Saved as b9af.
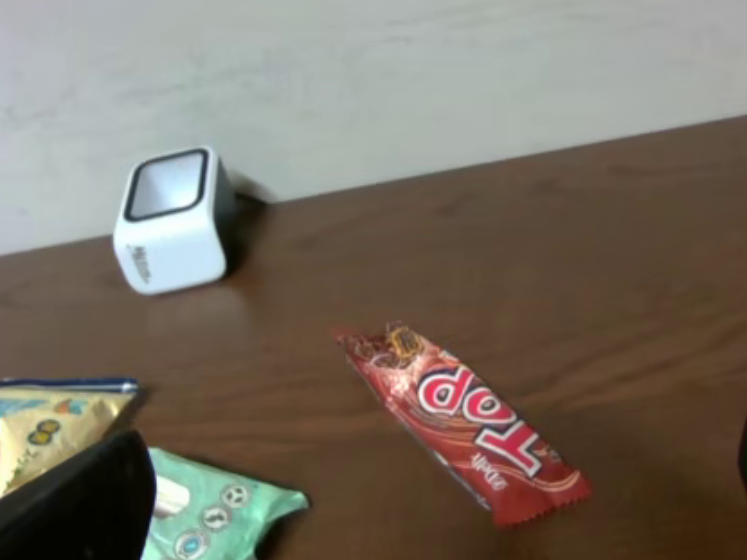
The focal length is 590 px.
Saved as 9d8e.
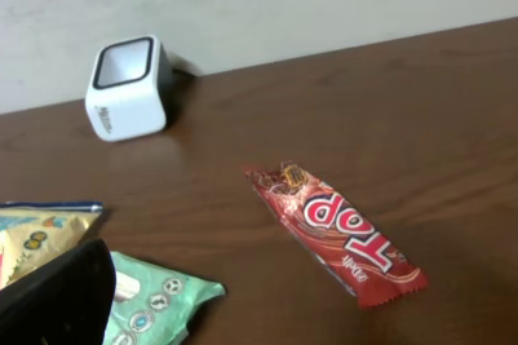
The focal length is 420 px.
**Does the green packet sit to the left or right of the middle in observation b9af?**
left

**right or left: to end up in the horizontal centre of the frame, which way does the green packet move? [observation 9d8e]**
right

